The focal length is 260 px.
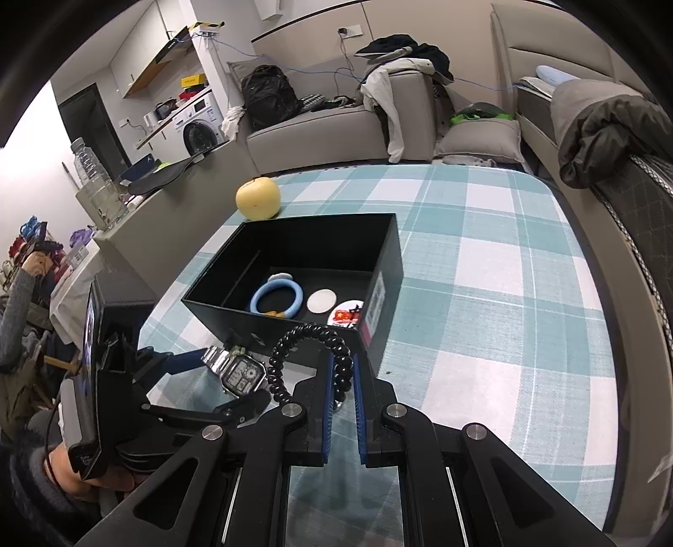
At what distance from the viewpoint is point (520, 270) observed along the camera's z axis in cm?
22.2

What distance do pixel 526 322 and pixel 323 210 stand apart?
31.9cm

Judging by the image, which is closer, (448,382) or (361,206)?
(448,382)

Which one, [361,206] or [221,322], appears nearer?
[221,322]

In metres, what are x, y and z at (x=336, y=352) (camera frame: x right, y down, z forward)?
(-0.004, 0.030, 0.127)

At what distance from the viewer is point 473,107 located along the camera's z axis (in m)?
1.110

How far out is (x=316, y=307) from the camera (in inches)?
9.92

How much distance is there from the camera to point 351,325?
0.724ft

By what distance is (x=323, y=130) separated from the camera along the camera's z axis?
121.8 cm

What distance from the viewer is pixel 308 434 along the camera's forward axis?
0.071m

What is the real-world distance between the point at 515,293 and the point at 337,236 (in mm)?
181

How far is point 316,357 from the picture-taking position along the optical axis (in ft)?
0.649

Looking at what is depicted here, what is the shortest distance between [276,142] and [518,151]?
1.387 m

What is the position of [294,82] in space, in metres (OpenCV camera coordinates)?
(-0.356, -1.510, 1.395)

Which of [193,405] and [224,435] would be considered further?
[193,405]

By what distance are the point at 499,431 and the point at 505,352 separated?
6.5 centimetres

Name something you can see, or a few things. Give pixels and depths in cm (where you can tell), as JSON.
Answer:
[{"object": "blue ring bracelet", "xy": [277, 298]}, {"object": "yellow apple", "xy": [258, 197], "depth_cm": 36.9}, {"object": "red-white badge", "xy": [345, 316], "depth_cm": 22.9}, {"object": "black beaded bracelet", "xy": [311, 358]}, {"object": "white disc", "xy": [321, 301], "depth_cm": 25.6}]

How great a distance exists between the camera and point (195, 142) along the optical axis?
1.729 meters
